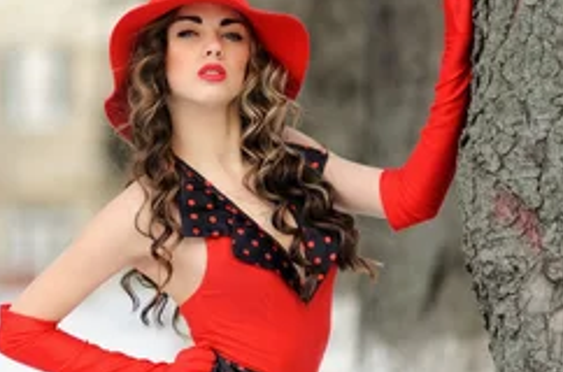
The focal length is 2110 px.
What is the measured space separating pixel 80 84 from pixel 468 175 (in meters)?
37.1

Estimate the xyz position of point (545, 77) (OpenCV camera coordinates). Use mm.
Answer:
(398, -164, 3224)

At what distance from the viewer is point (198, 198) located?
3.72m

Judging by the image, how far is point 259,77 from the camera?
384cm

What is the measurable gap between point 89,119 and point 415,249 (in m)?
32.9

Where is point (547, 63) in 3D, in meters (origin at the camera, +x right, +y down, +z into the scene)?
(0.40, -0.18, 3.22)

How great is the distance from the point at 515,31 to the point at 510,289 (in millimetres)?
399

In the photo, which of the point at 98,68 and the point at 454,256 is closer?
the point at 454,256

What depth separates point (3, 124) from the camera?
39.8 m

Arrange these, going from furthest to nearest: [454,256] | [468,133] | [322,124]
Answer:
[322,124]
[454,256]
[468,133]

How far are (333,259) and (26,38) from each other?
36816 mm

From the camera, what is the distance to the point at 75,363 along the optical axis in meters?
3.70

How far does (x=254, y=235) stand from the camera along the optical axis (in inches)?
145

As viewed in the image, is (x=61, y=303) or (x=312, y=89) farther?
(x=312, y=89)

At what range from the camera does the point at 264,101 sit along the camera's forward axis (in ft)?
12.6

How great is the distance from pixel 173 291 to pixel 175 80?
38 cm

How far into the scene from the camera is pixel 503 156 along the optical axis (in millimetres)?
3278

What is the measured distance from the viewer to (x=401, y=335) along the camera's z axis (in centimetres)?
646

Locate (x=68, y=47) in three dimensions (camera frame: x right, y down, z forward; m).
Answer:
(-4.07, -2.65, 40.13)

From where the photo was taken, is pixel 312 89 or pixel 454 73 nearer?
pixel 454 73

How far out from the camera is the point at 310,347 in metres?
3.71

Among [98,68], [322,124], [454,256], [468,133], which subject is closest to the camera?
[468,133]

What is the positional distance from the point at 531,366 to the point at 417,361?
3143 mm
